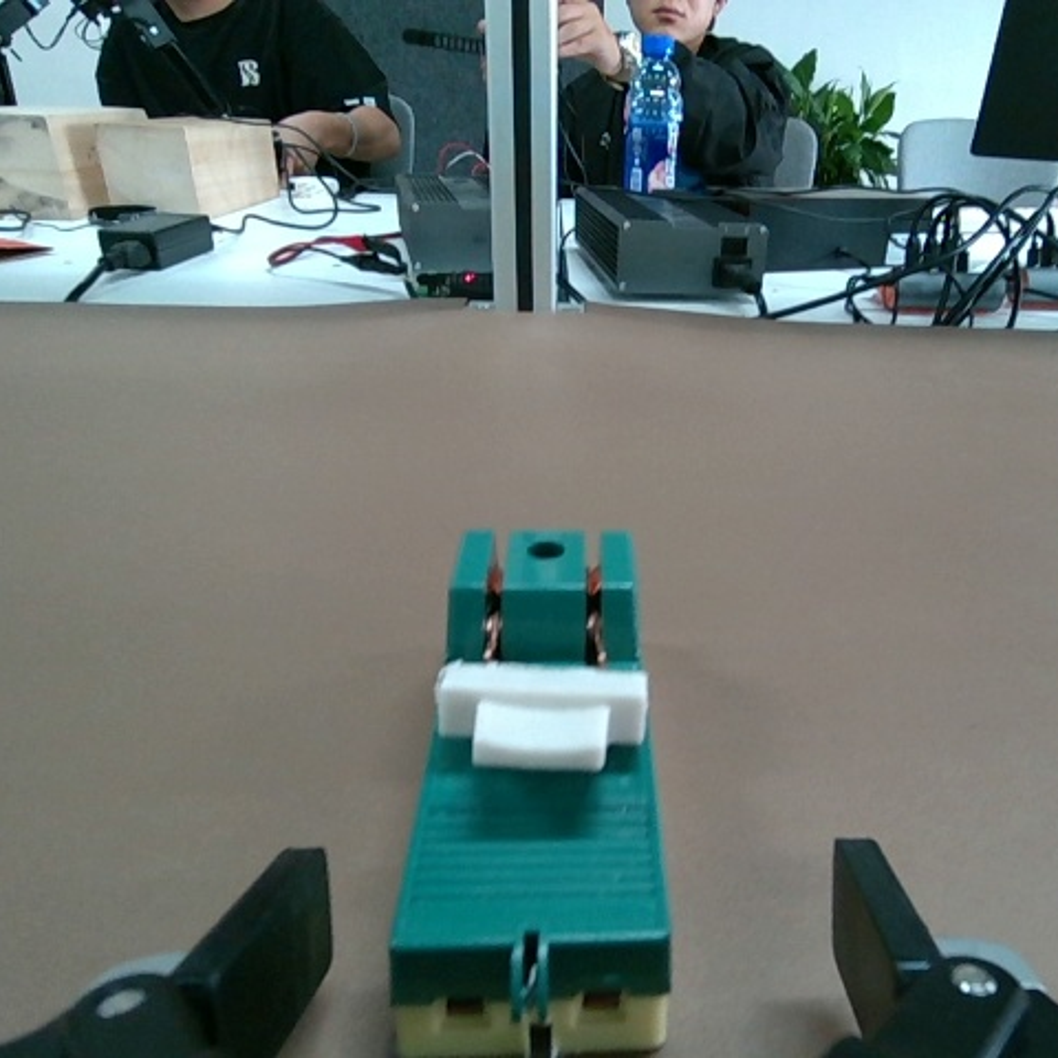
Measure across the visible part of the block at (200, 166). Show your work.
Physical size ≈ 20.2 cm
Edge pixels: (102, 166), (276, 166)
Size in the image = 276 - 102 = 174 px
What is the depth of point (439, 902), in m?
0.131
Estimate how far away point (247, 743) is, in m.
0.201
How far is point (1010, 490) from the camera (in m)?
0.355
